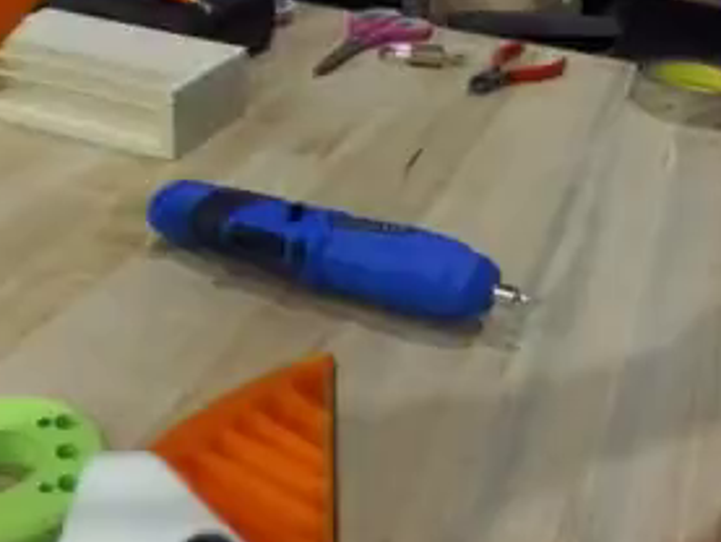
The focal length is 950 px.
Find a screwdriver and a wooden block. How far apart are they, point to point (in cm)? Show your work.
Screwdriver: pixel (389, 264), depth ≈ 49.7 cm
Wooden block: pixel (121, 84), depth ≈ 67.0 cm
Offset in the image plane ≈ 22.5 cm
Depth offset = 67.0 - 49.7 = 17.3 cm
Distance = √(offset in the image plane² + depth offset²) = √(22.5² + 17.3²) = 28.4 cm
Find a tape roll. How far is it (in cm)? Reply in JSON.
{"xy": [688, 92], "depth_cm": 78.4}
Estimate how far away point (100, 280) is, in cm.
53.2
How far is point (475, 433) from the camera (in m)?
0.439
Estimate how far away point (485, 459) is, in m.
0.426
